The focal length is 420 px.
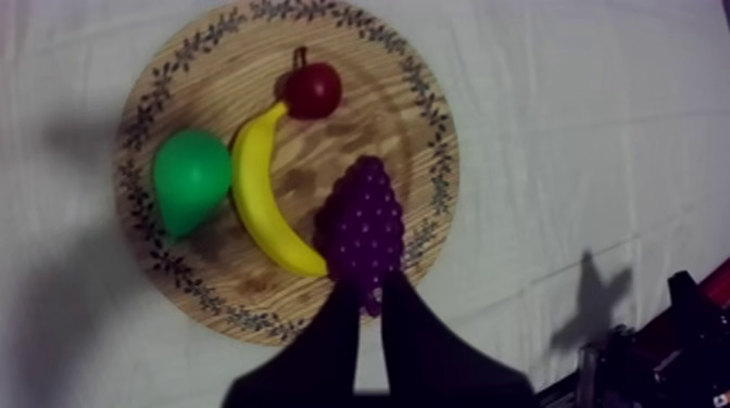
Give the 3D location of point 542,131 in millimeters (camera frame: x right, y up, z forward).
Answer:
(218, 92, 477)

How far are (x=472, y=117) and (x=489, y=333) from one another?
0.25 metres

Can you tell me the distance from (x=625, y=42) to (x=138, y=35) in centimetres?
67.0

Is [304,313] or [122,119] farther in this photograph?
[304,313]

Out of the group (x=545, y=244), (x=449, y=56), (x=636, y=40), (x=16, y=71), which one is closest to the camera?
(x=16, y=71)

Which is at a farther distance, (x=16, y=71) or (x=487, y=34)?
(x=487, y=34)

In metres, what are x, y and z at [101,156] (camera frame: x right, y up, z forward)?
(-0.237, 0.045, 0.323)

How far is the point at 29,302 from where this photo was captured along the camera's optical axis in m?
0.30

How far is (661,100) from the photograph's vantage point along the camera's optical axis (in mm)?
571

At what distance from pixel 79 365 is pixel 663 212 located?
2.720 ft

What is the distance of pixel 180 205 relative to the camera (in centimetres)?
29.5

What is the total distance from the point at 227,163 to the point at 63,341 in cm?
24.9

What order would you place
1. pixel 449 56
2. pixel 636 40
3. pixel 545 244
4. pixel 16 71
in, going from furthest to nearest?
pixel 636 40, pixel 545 244, pixel 449 56, pixel 16 71

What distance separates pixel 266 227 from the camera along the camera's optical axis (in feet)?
1.10

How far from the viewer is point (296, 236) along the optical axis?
0.35 metres

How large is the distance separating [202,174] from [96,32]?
197 millimetres

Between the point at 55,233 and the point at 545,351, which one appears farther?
the point at 545,351

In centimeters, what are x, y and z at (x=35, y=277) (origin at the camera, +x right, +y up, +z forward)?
(-31.3, -6.7, 30.4)

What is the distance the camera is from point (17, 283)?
0.974 feet

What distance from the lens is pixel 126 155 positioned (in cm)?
32.0

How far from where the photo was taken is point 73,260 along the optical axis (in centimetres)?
31.8

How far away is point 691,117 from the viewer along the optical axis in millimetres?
609

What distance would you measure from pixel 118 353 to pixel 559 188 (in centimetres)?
53.1
